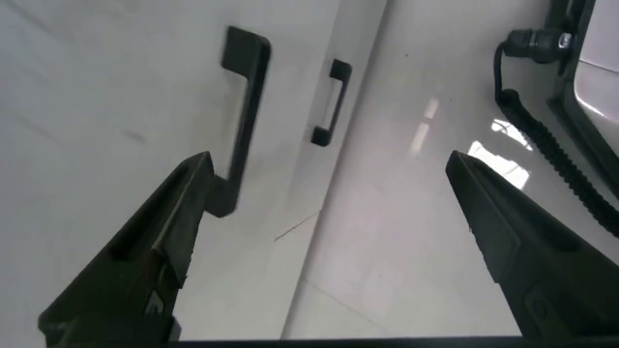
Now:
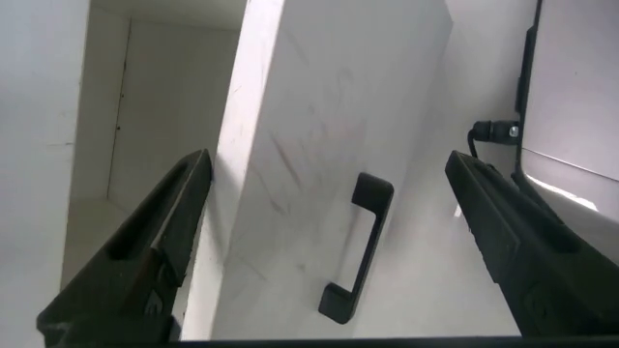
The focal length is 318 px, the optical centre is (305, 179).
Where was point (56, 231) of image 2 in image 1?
out of view
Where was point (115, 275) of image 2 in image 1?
on the gripper
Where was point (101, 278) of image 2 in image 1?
on the gripper
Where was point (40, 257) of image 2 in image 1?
out of view
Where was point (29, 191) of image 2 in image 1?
out of view
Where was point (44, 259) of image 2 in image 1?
out of view
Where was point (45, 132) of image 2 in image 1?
out of view
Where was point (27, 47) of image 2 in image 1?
out of view
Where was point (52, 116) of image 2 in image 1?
out of view
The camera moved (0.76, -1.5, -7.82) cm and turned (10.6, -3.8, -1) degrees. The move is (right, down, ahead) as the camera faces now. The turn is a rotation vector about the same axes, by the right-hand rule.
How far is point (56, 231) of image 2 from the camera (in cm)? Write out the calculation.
In image 1: out of view, so can't triangulate
Depth by eye ≈ 20.6 cm
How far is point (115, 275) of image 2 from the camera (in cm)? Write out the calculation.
In image 1: it moves with the camera, so can't triangulate
Depth by eye ≈ 7.0 cm
